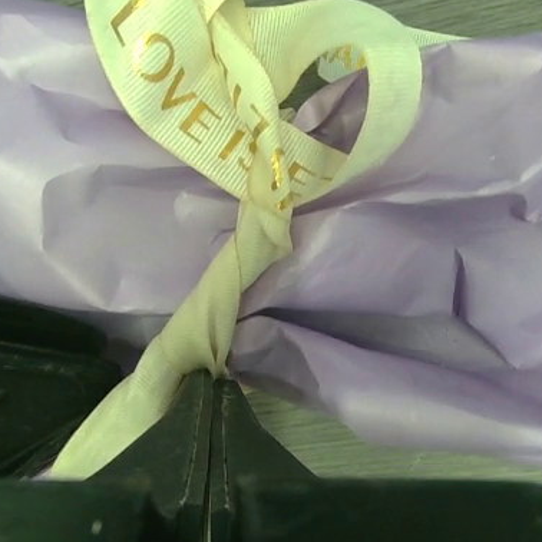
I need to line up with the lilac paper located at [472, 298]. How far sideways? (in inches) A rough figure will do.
3 in to the right
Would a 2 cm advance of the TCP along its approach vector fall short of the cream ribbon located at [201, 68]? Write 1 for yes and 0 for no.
1
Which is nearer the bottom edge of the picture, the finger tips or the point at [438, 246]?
the finger tips
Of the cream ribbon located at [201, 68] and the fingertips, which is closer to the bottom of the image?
the fingertips
